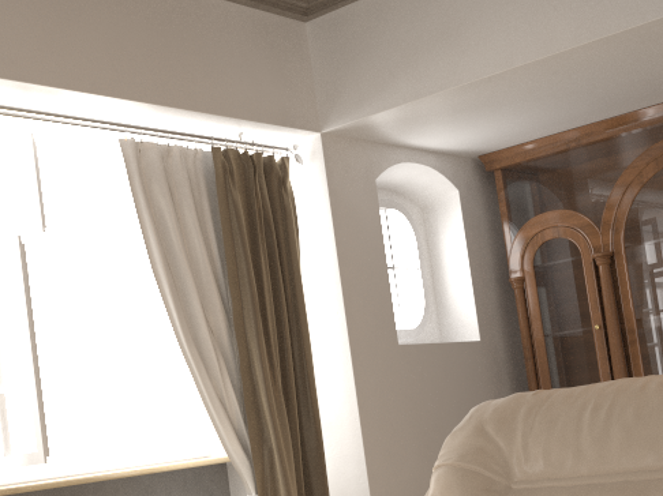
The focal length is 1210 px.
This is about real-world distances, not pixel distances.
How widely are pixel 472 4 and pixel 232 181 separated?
4.29 feet

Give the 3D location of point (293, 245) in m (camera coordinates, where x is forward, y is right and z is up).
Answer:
(5.75, -0.18, 0.01)

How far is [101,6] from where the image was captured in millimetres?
4944

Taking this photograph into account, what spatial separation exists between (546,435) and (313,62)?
10.8 feet

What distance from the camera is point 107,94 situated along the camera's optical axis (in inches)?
191

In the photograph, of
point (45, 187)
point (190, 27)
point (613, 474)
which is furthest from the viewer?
point (45, 187)

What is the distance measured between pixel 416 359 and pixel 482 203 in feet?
4.09

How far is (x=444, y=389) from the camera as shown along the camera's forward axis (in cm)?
639

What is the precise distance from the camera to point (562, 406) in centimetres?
313

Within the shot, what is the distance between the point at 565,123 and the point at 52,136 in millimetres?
2746

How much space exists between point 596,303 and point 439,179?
1.09m

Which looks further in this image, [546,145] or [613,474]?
[546,145]

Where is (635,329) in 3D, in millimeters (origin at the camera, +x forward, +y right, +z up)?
(6469, 1591, -432)

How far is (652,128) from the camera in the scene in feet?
21.2

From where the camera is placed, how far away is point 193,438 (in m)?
6.28

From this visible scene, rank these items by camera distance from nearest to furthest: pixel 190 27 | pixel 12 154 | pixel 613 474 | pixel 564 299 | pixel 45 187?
1. pixel 613 474
2. pixel 12 154
3. pixel 190 27
4. pixel 45 187
5. pixel 564 299

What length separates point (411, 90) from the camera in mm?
5655

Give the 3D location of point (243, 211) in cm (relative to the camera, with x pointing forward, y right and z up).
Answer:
(557, -40, 16)

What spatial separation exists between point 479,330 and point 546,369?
427 mm

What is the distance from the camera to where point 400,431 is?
6.00 meters

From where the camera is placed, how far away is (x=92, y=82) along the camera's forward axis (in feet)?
15.8

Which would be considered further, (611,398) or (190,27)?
(190,27)
